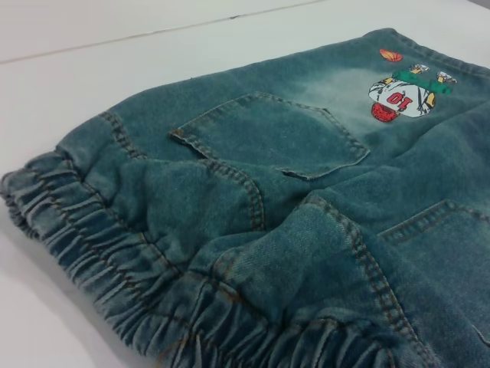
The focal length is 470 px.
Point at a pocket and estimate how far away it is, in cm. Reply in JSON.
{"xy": [259, 128], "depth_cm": 37.3}
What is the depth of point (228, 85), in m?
0.411
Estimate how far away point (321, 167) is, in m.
0.347
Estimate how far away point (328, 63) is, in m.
0.485
